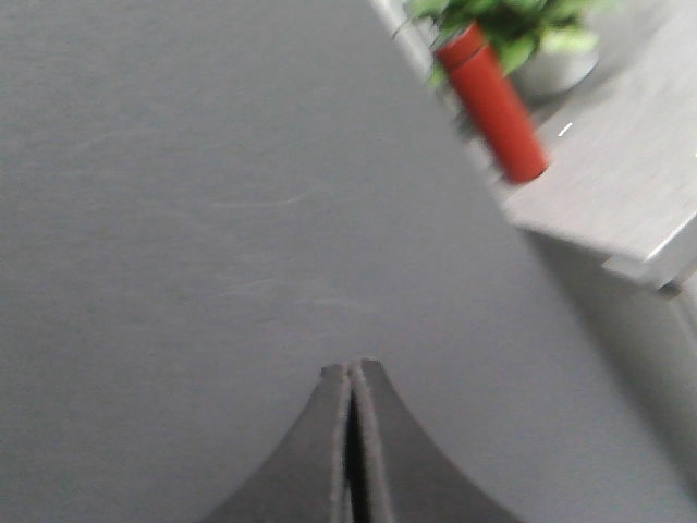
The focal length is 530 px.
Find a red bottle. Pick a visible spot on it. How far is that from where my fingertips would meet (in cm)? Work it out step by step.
Where the fingertips would meet: at (355, 395), depth ≈ 11.7 cm
Red bottle: at (494, 105), depth ≈ 67.7 cm
Forward = object depth - fingertip depth = 67.7 - 11.7 = 56.0 cm
Right of the fingertips ≈ 17.9 cm
Down from the fingertips ≈ -21.5 cm
Distance = √(forward² + right² + down²) = √(56.0² + 17.9² + (-21.5)²) = 62.6 cm
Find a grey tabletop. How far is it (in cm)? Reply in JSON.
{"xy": [621, 185], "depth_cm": 60.4}
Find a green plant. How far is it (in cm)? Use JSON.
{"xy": [513, 21], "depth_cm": 76.9}
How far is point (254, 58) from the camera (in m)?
0.239
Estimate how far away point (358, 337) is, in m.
0.233
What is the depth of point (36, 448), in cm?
14.3
